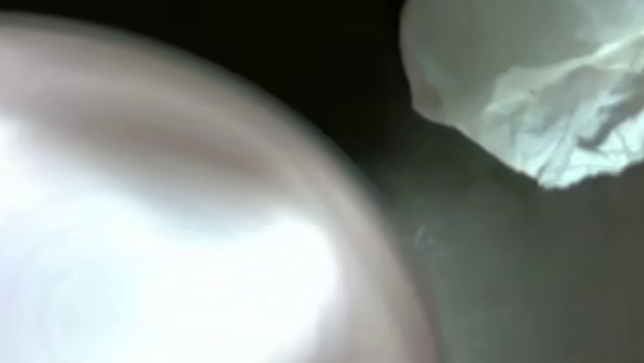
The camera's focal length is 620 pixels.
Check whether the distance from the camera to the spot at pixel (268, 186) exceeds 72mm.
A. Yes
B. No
A.
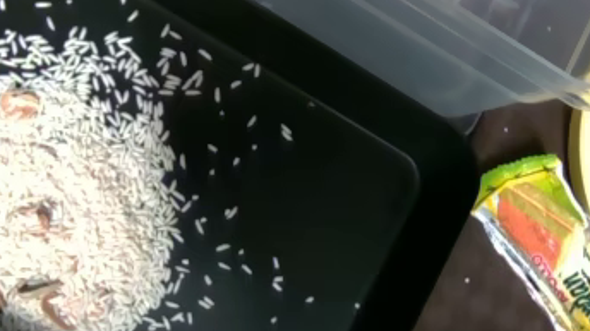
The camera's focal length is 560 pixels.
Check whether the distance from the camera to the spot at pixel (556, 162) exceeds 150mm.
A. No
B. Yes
B.
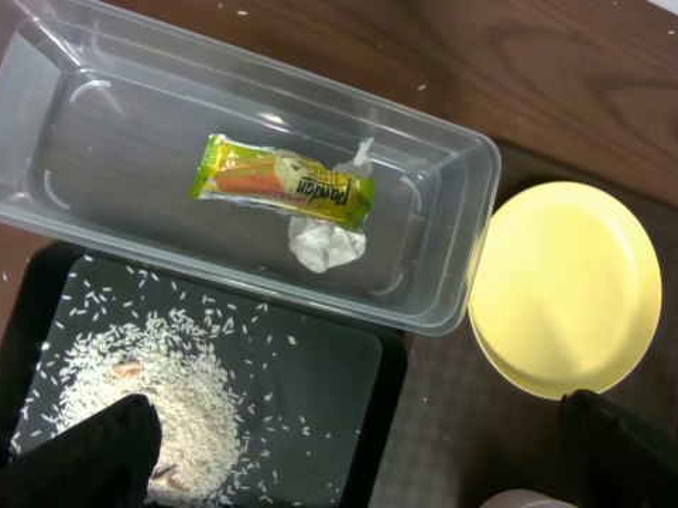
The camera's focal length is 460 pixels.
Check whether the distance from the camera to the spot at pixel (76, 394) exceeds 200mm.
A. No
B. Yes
B.
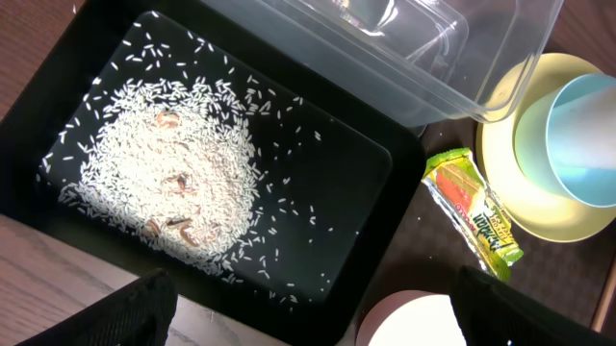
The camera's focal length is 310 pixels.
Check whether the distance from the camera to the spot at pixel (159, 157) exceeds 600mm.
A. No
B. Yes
A.
